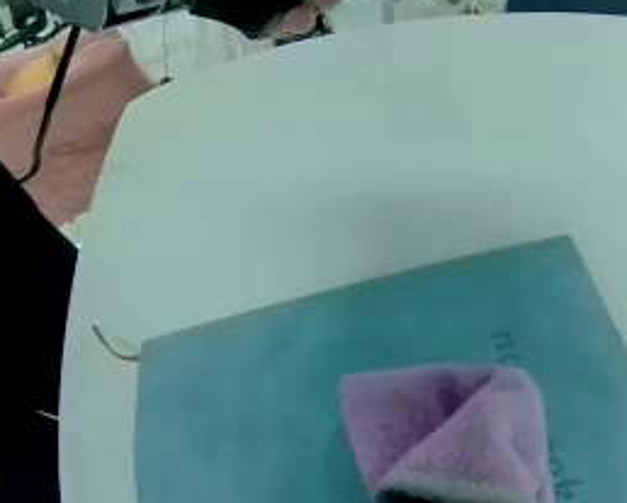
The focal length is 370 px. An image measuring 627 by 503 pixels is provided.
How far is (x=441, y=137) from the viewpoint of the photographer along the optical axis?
229 mm

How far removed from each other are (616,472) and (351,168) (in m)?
0.21

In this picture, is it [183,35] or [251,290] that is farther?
[183,35]

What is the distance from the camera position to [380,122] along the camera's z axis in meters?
0.25

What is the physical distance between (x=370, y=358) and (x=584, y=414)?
91 millimetres

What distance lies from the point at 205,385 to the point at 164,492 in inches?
1.93

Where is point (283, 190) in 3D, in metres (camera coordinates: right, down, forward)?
(-0.019, -0.036, 0.231)

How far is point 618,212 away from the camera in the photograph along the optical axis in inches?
6.33

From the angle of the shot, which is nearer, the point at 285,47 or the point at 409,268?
the point at 409,268

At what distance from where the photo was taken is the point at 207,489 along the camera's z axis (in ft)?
0.43

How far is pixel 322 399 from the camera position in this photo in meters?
0.14

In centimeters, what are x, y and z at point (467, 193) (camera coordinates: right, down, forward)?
(8.4, -3.5, 19.4)

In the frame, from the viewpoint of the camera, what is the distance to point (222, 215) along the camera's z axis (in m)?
0.23

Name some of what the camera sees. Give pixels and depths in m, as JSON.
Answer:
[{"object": "notebook", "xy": [251, 431], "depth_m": 0.142}]

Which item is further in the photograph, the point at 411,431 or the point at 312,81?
the point at 312,81

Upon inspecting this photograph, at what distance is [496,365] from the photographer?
0.13 meters

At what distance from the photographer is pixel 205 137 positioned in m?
0.29

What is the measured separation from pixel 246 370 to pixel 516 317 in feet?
0.40
